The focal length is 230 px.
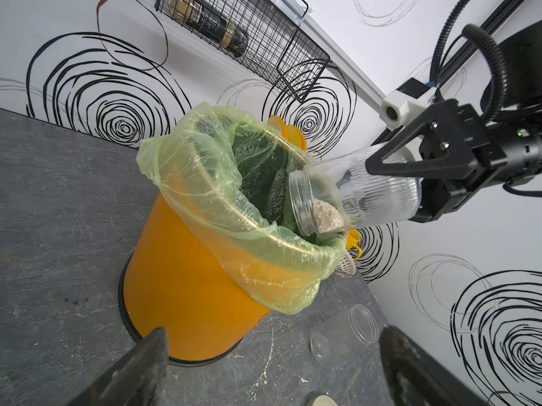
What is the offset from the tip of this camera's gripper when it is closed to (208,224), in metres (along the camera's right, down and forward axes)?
(-0.053, -0.035, 0.095)

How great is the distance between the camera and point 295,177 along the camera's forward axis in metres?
0.253

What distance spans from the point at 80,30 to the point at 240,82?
314mm

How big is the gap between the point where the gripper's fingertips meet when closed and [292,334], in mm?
420

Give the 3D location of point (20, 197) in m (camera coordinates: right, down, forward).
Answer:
(-0.376, -0.008, 0.345)

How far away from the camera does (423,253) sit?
70.4 cm

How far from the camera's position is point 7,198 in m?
0.335

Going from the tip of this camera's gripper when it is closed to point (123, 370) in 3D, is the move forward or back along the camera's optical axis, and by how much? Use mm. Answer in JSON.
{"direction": "back", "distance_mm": 25}

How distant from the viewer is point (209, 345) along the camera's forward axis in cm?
30.1

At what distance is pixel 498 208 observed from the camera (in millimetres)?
586

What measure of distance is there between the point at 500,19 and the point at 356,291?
0.846 m

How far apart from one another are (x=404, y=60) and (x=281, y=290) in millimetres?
758

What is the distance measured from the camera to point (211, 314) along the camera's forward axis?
25.3 cm

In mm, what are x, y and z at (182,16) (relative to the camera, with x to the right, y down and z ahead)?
(-115, -227, 298)

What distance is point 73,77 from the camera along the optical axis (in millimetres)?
464

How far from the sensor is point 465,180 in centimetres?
21.2

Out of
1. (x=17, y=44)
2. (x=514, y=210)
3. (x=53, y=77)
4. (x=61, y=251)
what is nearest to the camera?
(x=61, y=251)

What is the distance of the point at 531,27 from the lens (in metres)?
0.197

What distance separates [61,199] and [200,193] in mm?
342

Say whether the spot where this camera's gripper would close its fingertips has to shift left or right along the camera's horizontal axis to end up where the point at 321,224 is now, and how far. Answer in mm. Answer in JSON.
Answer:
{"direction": "right", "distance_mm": 52}

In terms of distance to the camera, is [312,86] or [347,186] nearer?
[347,186]

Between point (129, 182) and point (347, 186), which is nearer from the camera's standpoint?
point (347, 186)

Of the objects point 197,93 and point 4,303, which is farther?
point 197,93

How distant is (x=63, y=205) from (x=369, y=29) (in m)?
0.742

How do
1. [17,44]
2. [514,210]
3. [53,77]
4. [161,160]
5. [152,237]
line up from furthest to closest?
[514,210], [53,77], [17,44], [152,237], [161,160]

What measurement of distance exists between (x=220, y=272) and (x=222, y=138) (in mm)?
136

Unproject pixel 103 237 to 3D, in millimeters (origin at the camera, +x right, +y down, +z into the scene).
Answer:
(-275, 53, 377)
